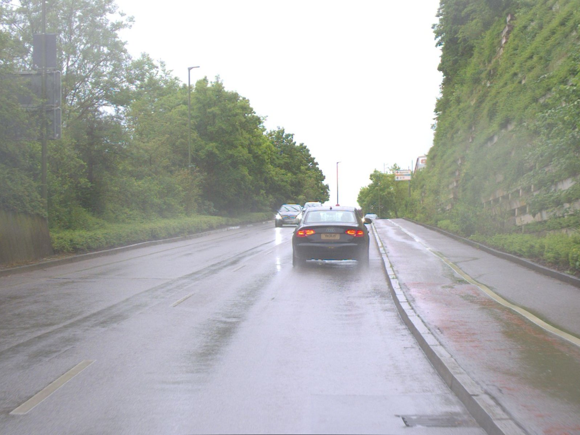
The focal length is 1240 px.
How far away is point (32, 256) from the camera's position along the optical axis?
2772 centimetres

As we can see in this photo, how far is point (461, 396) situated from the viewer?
967 centimetres

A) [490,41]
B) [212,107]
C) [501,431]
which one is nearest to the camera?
[501,431]

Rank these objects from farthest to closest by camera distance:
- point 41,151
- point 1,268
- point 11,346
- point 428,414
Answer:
point 41,151, point 1,268, point 11,346, point 428,414

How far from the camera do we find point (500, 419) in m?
7.99

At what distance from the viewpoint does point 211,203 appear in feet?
223

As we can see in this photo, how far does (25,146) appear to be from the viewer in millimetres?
29605

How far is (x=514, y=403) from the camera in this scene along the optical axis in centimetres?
859

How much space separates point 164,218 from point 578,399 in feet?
130

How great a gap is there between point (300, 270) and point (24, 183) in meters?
6.83

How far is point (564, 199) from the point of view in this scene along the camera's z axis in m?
28.2

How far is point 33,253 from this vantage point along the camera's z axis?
27.9m

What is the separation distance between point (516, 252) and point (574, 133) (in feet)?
11.2

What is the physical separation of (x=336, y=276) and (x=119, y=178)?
53.9 ft

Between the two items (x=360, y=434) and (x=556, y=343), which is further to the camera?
(x=556, y=343)

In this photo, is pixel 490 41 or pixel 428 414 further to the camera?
pixel 490 41

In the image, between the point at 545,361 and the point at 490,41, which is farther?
the point at 490,41

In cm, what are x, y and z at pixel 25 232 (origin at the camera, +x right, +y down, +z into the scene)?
(-589, 34, 2758)

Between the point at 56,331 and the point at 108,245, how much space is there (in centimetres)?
2125

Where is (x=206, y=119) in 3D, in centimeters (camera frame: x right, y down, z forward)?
(-472, -553, 7026)

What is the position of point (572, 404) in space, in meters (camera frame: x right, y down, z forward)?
(1.89, 1.24, 8.34)

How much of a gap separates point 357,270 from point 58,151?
1063 cm

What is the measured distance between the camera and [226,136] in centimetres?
7110
